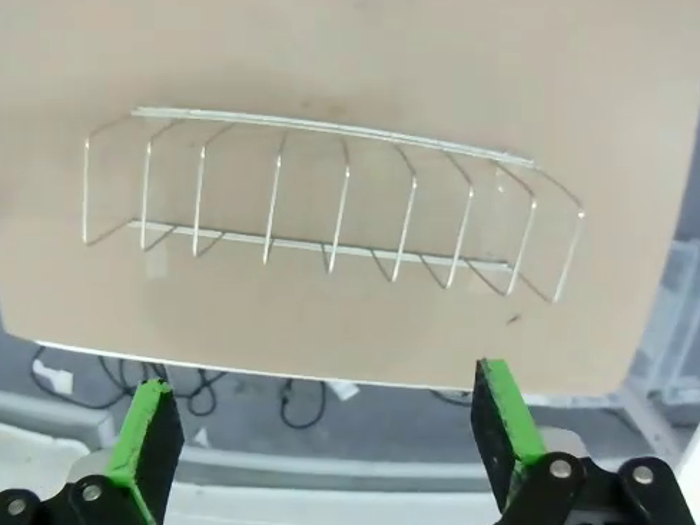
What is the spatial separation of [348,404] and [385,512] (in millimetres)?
381

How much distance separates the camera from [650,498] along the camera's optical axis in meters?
0.081

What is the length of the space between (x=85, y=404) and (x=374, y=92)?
156.7 centimetres

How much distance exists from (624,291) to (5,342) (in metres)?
1.750

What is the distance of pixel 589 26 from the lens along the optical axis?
347 mm

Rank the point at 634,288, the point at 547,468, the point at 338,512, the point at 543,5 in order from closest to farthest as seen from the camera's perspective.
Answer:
the point at 547,468
the point at 543,5
the point at 634,288
the point at 338,512

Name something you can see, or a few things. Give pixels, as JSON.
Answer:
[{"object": "wire rack", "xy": [331, 209]}]

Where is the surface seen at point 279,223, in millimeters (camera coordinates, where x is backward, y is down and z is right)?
(-390, -29, -53)

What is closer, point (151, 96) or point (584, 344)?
point (151, 96)

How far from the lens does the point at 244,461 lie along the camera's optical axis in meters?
1.597

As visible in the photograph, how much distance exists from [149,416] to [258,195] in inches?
11.16

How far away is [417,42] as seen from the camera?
35.1 centimetres

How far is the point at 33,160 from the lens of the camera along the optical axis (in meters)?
0.361

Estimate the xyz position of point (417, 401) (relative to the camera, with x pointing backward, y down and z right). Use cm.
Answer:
(-155.4, 42.7, 20.8)

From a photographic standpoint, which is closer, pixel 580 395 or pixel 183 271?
pixel 183 271

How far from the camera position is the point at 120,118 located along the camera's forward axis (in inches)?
14.02

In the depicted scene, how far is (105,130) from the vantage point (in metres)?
0.359

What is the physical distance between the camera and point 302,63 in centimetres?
35.2
